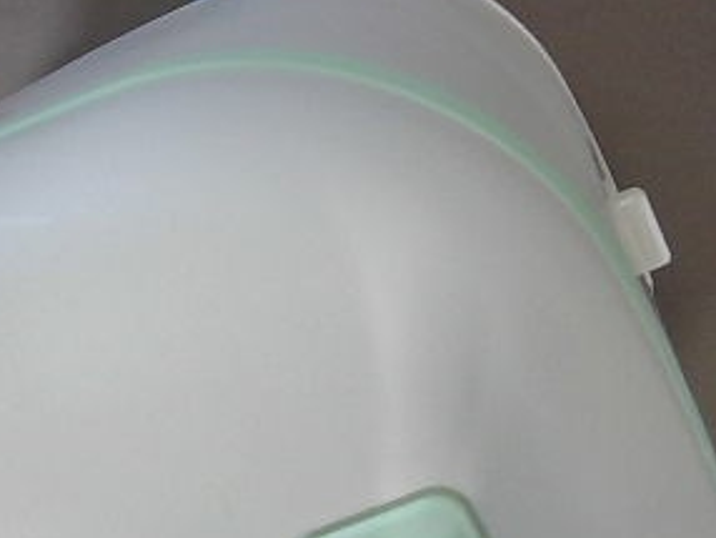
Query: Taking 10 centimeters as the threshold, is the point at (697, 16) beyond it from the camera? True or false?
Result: true
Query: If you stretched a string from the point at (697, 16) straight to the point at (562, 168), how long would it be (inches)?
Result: 6 inches
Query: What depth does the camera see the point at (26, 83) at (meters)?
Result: 0.33 meters
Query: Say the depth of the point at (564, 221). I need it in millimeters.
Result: 158 millimeters
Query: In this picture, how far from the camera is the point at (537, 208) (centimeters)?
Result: 15 centimeters
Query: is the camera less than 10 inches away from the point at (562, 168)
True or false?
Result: true
